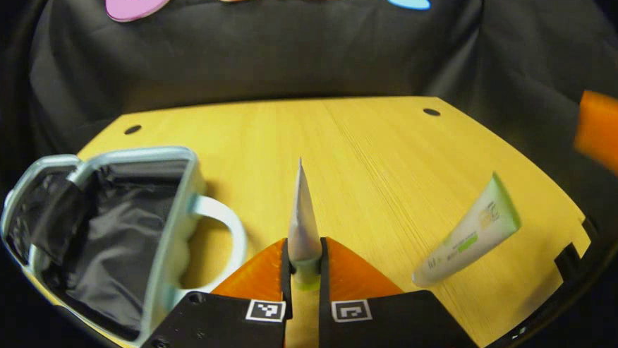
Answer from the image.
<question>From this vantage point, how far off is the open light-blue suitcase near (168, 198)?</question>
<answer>27.0 cm</answer>
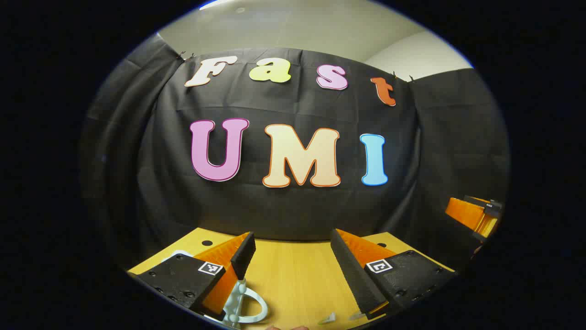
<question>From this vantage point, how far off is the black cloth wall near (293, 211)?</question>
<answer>60.1 cm</answer>
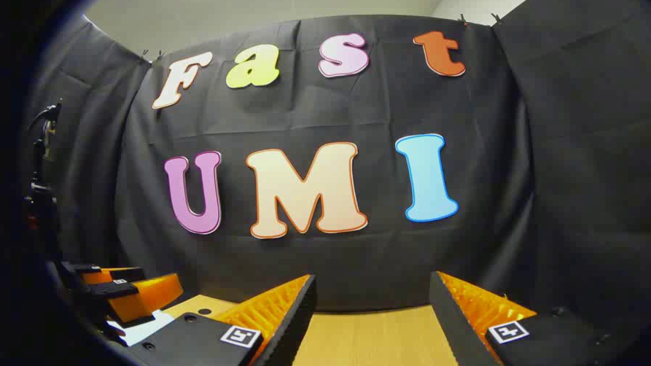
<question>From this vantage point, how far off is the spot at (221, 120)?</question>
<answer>77.1 cm</answer>
